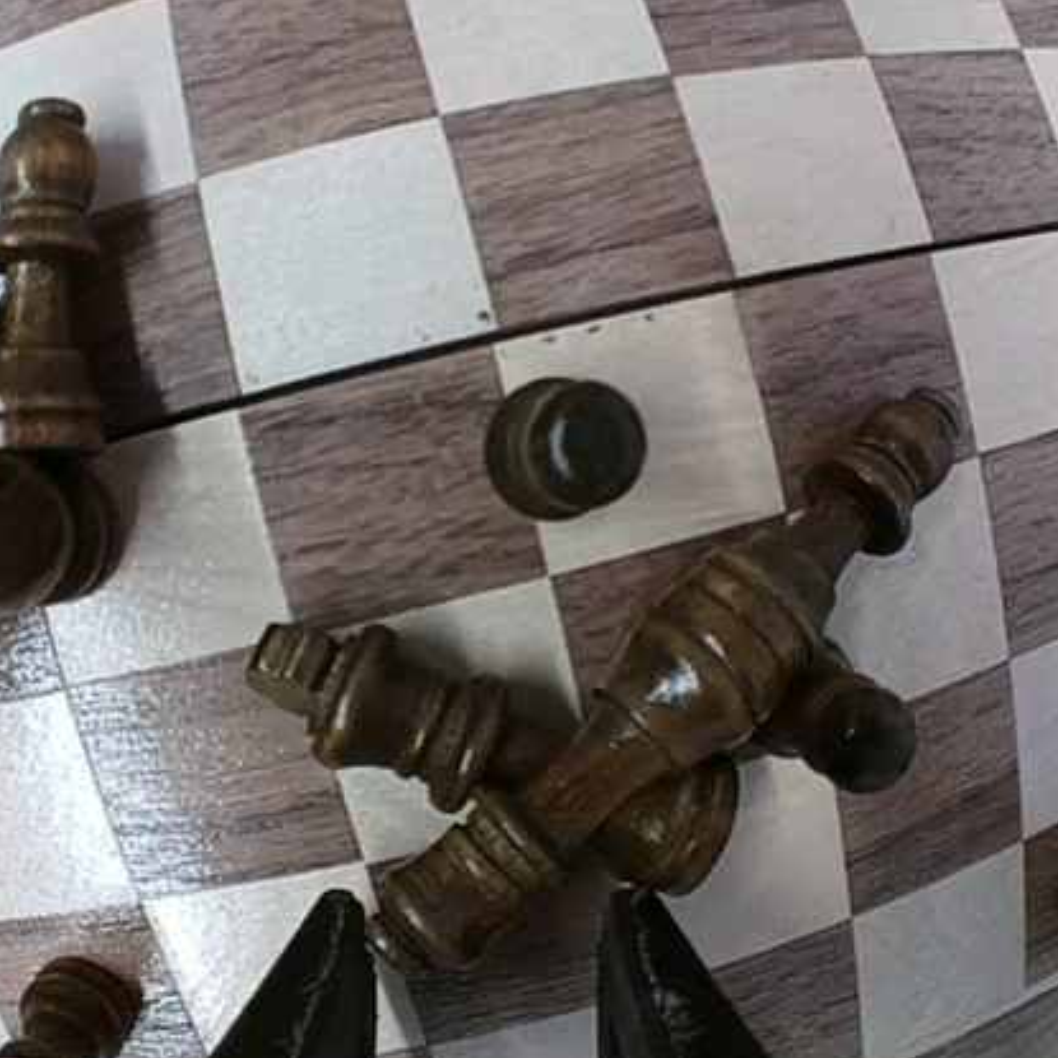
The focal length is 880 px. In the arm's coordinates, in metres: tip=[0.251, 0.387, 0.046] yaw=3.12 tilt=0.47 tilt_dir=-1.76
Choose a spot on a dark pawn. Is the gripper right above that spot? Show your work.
Dark pawn: at (567, 444)
Spot straight below the gripper: (487, 930)
Gap right in the picture ≈ 0.006 m
Gap up in the picture ≈ 0.056 m
Picture right, in the arm's axes = (cos(yaw), sin(yaw)) = (cos(3.12), sin(3.12)) = (-1.000, 0.022)
Picture up, in the arm's axes = (-sin(yaw), cos(yaw)) = (-0.022, -1.000)
Move = gap right * picture right + gap up * picture up = 0.006 * (-1.000, 0.022) + 0.056 * (-0.022, -1.000) = (-0.007, -0.056) m
Target = tip + move = (0.251, 0.387) + (-0.007, -0.056) = (0.244, 0.331) m
Length of the move = sqrt((-0.007)^2 + (-0.056)^2) = 0.056 m
Lined up (within 0.02 m)? 0.056 >= 0.02, so no
